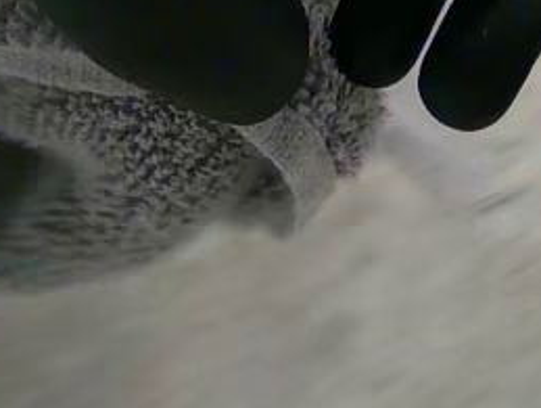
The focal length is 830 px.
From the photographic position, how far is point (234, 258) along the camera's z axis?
0.563m

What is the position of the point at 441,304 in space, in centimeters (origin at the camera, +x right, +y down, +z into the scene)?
(11.2, 6.5, 53.4)

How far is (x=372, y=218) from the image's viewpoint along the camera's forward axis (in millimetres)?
558

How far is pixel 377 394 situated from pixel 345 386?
0.067 feet

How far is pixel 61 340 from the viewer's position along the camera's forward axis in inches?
22.11

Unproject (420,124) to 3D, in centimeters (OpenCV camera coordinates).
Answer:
(10.7, -5.6, 57.4)

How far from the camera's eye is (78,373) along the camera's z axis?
0.553 metres

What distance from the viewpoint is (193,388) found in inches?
21.28

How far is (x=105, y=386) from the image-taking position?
0.548 meters

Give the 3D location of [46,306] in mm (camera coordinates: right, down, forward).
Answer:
(-146, 67, 570)

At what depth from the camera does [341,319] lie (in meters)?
0.540

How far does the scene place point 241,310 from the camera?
551 mm

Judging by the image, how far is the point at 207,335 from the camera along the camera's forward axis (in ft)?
1.801

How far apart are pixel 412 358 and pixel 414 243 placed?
76 mm

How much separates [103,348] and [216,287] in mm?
82

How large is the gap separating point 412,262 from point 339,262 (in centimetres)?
4.9
